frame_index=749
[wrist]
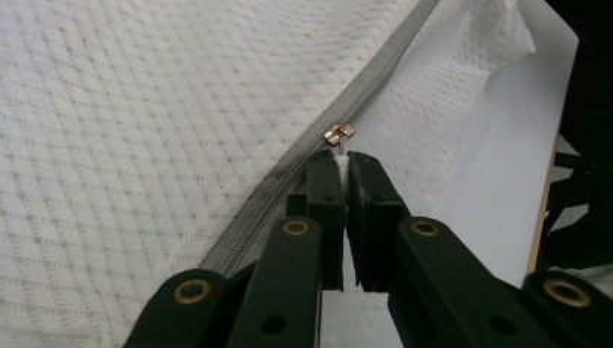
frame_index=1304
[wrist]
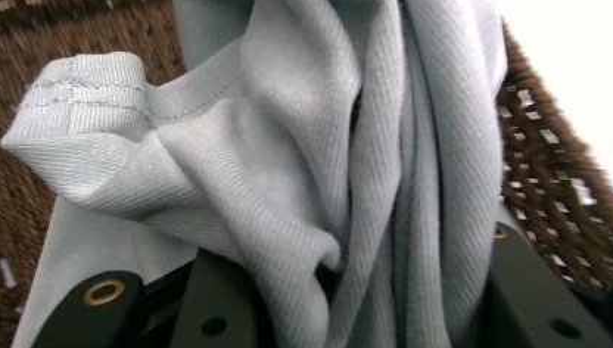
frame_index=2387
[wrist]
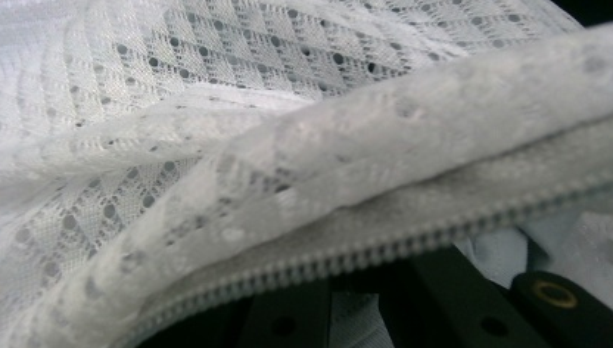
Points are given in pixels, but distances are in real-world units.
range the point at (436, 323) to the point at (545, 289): 2.8 centimetres.
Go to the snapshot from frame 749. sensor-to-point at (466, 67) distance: 20.5 centimetres.
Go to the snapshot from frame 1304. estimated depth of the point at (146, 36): 23.3 centimetres.
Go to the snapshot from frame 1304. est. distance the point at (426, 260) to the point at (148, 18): 26.0 centimetres.
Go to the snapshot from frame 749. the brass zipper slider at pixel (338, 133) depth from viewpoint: 11.6 centimetres.
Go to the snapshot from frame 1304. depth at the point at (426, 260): 6.4 centimetres.
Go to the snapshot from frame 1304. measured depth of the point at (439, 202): 6.5 centimetres.
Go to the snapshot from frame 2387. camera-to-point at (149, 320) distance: 5.6 centimetres.
